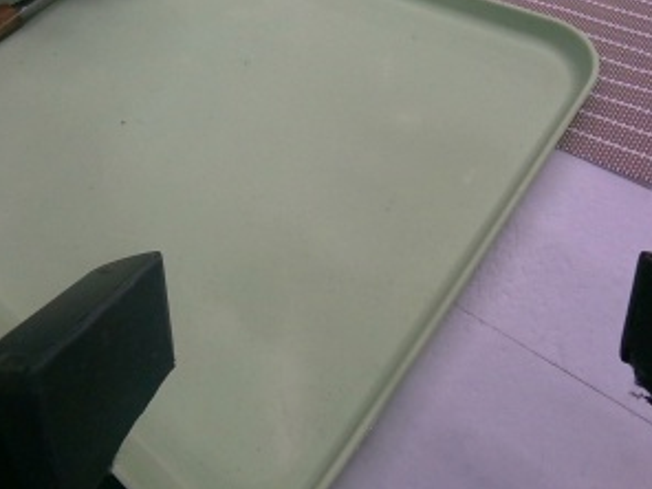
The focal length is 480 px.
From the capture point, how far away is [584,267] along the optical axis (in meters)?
0.18

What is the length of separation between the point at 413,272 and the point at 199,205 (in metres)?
0.10

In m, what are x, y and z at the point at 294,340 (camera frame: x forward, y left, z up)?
(0.184, 0.012, -0.037)

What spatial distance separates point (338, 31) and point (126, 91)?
0.403ft

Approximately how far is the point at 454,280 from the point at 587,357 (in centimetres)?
5.3

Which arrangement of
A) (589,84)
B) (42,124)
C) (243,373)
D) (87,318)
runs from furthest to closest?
1. (42,124)
2. (589,84)
3. (243,373)
4. (87,318)

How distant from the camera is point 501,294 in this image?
0.18m

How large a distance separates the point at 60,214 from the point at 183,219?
6.5 cm

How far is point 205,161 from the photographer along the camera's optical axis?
23.7 cm

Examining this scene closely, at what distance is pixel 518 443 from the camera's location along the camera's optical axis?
15.6 cm

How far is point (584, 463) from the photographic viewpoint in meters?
0.15

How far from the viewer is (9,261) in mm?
228

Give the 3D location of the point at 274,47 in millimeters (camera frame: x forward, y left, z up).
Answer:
(269, 29, 111)

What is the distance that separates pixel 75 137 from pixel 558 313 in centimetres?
25.1

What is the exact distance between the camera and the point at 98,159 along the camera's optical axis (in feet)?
0.82

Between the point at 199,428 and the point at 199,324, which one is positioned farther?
the point at 199,324

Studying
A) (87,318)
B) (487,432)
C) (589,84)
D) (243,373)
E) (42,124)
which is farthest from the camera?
(42,124)

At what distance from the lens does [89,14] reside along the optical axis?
12.46 inches

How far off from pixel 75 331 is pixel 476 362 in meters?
0.14

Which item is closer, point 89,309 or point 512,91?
point 89,309

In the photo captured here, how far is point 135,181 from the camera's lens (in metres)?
0.24

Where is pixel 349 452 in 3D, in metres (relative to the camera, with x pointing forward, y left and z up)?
(0.155, -0.008, -0.067)

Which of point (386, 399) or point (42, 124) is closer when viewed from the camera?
point (386, 399)
